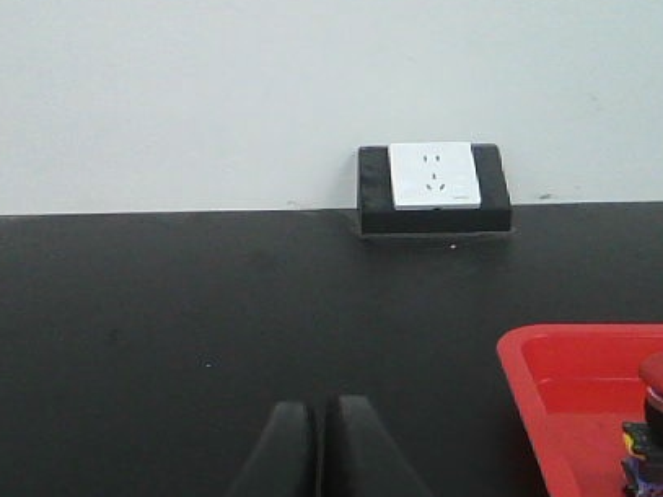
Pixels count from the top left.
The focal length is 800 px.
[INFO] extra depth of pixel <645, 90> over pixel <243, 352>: 11 inches
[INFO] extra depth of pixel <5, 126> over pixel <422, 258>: 5 inches
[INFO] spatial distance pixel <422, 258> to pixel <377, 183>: 5 inches
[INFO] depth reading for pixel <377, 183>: 32 inches
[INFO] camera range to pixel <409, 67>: 33 inches
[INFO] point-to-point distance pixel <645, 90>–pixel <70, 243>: 24 inches
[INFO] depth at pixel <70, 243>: 31 inches
